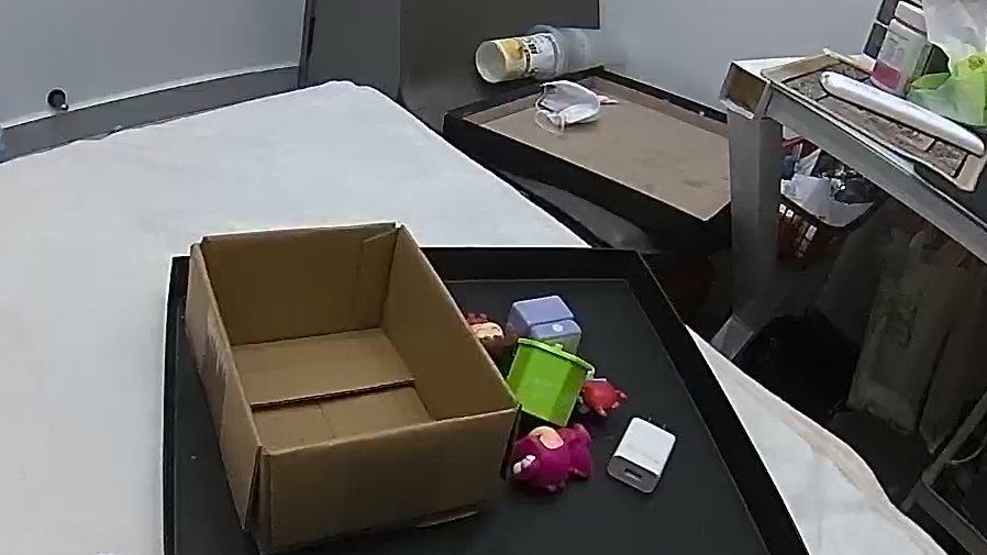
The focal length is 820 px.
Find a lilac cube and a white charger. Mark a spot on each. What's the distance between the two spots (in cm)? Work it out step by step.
Lilac cube: pixel (545, 322), depth ≈ 58.7 cm
White charger: pixel (644, 454), depth ≈ 53.4 cm
Gap in the image plane ≈ 10.9 cm
Depth gap = 58.7 - 53.4 = 5.3 cm
Total distance = √(gap in the image plane² + depth gap²) = √(10.9² + 5.3²) = 12.1 cm
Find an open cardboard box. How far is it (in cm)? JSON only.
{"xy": [347, 375], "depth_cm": 56.0}
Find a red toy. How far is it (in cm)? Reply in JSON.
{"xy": [602, 397], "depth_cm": 56.3}
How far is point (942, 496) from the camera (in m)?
0.81
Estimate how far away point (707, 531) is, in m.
0.52
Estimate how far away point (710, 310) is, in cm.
111.2
